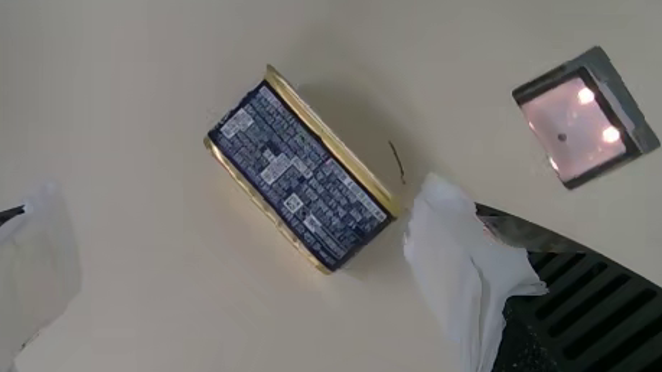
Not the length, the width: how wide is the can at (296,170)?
5.0 centimetres

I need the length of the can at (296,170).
9.3 centimetres

